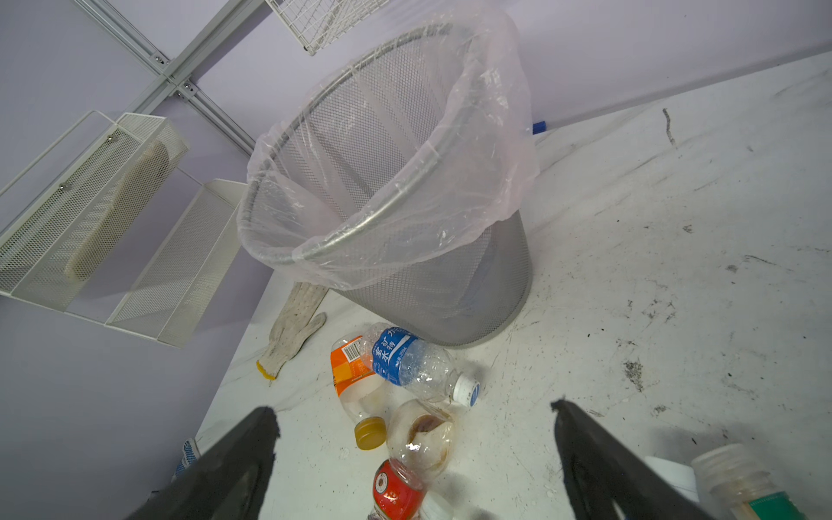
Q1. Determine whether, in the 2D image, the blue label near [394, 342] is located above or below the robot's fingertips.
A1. Above.

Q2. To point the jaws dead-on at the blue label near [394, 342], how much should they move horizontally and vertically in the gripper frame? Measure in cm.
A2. 2cm to the left, then 18cm down.

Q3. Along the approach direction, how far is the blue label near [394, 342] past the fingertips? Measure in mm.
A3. 230mm.

